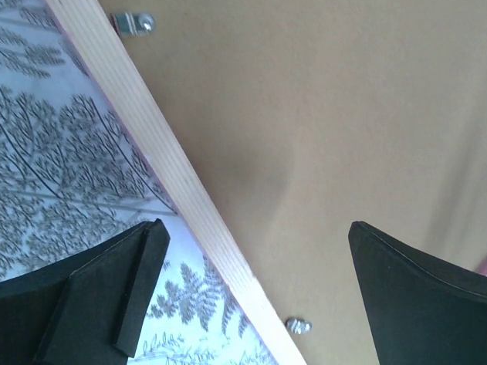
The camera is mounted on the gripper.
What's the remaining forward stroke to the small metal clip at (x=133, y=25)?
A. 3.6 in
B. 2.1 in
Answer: B.
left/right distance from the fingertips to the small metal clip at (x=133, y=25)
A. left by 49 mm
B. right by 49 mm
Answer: A.
